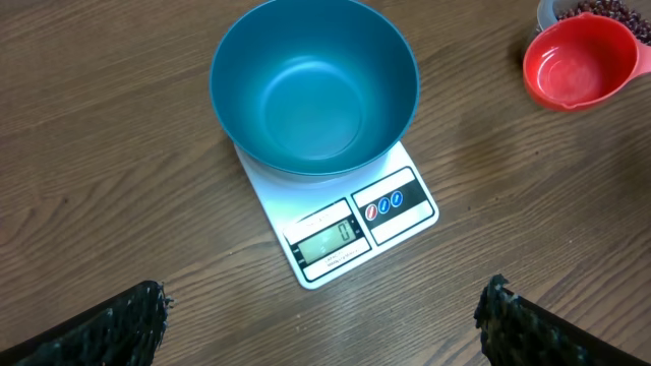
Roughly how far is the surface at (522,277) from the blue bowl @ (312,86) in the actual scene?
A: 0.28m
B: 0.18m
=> A
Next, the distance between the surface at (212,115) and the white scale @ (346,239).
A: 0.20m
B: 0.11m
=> A
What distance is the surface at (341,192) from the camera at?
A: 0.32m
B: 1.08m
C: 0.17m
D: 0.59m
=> A
